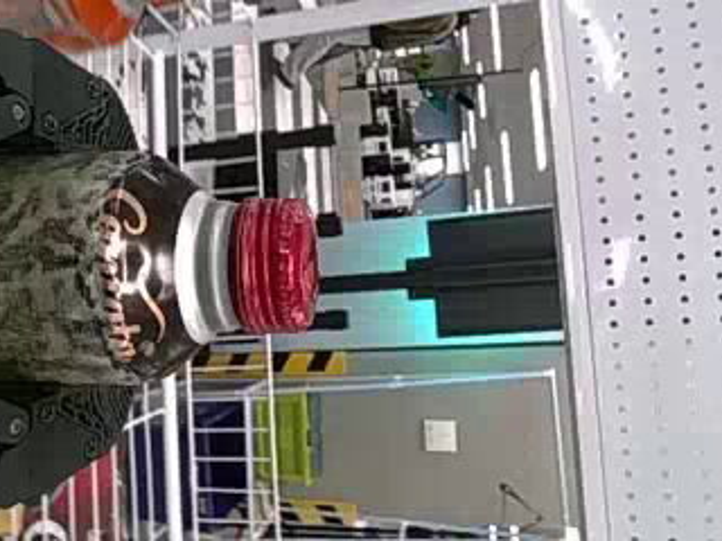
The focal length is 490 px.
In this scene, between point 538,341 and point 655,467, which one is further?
point 538,341

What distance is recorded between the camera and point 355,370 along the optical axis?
2.06 meters

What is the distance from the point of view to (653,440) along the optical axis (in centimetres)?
38.2

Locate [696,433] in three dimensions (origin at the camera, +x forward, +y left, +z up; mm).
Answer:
(379, -244, -120)

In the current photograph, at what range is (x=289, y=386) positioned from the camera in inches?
80.95

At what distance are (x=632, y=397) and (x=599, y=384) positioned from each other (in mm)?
25

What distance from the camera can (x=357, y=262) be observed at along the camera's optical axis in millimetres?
2116

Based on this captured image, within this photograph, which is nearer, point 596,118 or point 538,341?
point 596,118

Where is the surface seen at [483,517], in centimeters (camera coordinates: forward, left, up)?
(193.0, -47.0, -95.5)

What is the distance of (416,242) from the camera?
208.8 cm

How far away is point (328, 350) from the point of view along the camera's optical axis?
2.07m

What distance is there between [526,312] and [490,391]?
73.0 cm

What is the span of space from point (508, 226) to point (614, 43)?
1.00 metres

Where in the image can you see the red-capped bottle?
(104, 269)

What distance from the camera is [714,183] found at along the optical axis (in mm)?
384

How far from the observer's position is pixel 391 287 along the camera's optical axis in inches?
51.80

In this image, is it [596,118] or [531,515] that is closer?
[596,118]

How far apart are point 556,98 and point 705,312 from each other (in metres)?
0.20
